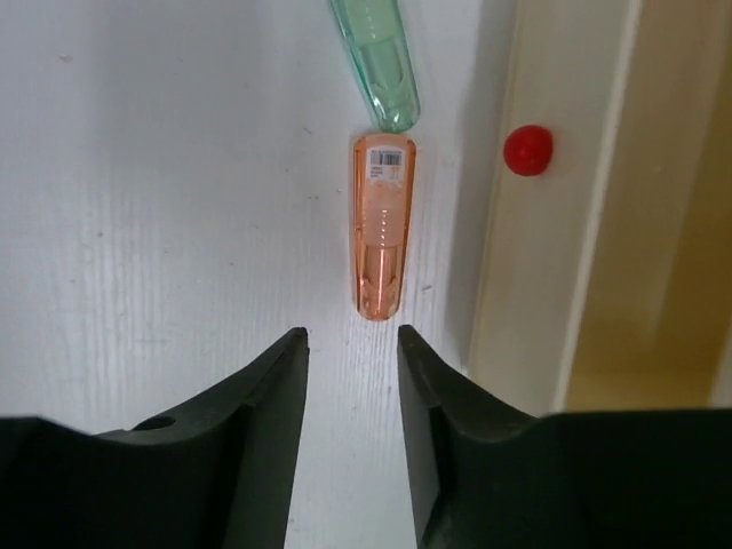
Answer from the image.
Q1. If the picture were flipped upside down, would the green tube at (x=375, y=58) be above the translucent orange tube at (x=380, y=229)?
A: no B: yes
A1. A

Q2. Reading the picture downward from its upper edge, which comes last, the translucent orange tube at (x=380, y=229) or the green tube at (x=375, y=58)?
A: the translucent orange tube B: the green tube
A2. A

